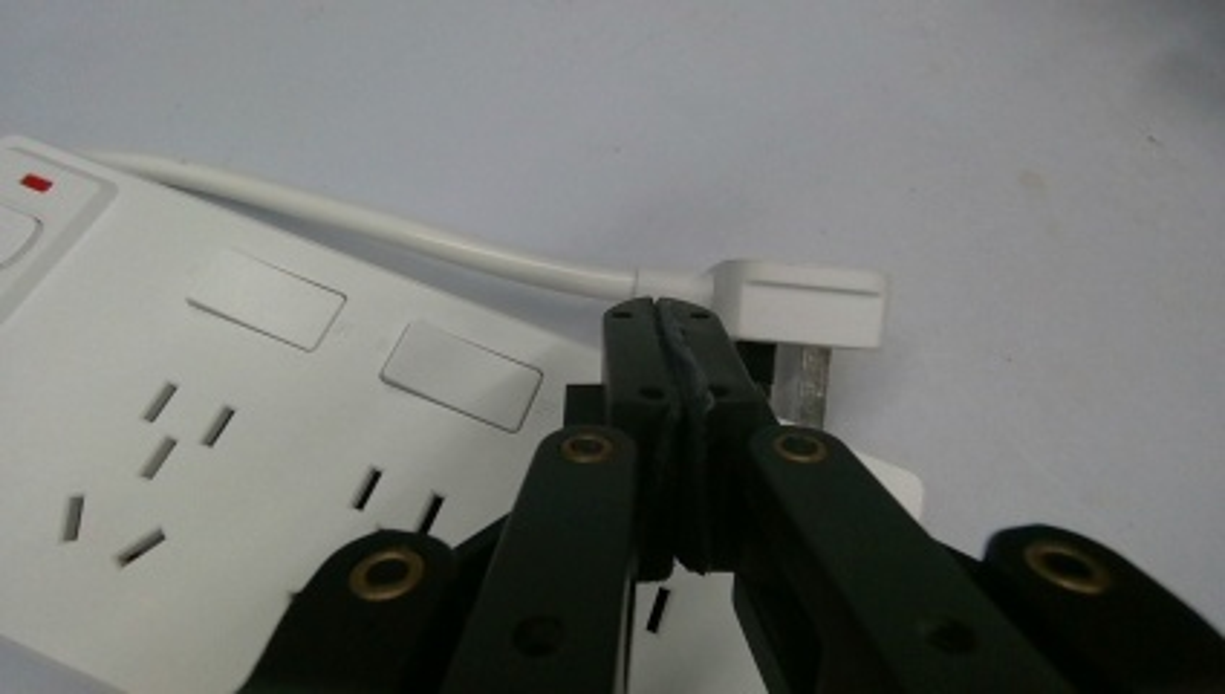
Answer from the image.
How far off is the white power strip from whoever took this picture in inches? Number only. 4.7
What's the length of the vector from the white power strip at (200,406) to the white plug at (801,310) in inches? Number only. 4.6
